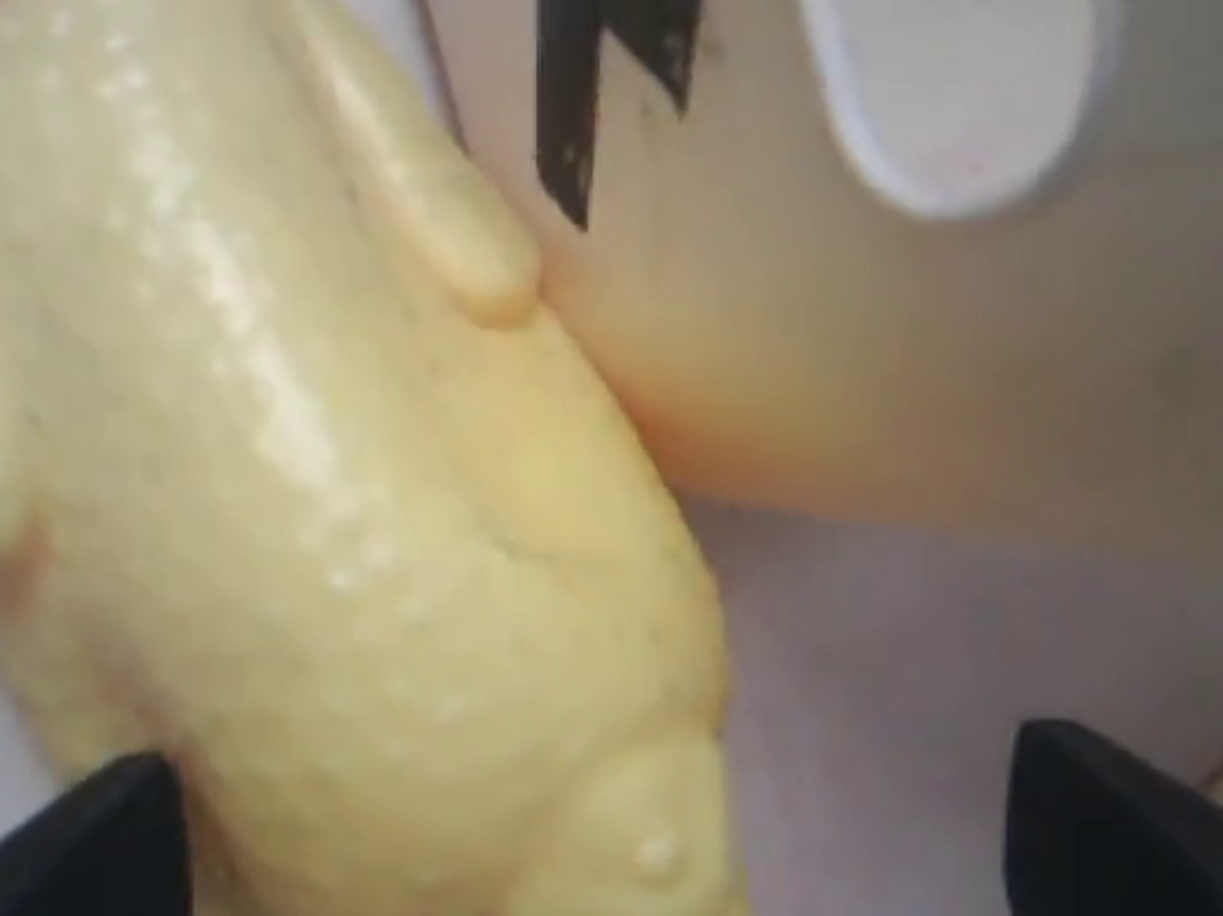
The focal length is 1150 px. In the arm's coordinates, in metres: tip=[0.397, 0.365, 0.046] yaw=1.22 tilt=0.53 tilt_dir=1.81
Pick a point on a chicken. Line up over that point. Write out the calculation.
Chicken: at (289, 502)
Where the gripper would land: (600, 837)
Gap right in the picture ≈ -0.032 m
Gap up in the picture ≈ 0.035 m
Picture right, in the arm's axes = (cos(yaw), sin(yaw)) = (cos(1.22), sin(1.22)) = (0.344, 0.939)
Picture up, in the arm's axes = (-sin(yaw), cos(yaw)) = (-0.939, 0.344)
Move = gap right × picture right + gap up × picture up = -0.032 × (0.344, 0.939) + 0.035 × (-0.939, 0.344) = (-0.044, -0.018) m
Target = tip + move = (0.397, 0.365) + (-0.044, -0.018) = (0.353, 0.347) m
Distance to move = √((-0.044)² + (-0.018)²) = 0.048 m
Lined up to begin with (within 0.02 m)? 0.048 ≥ 0.02, so no
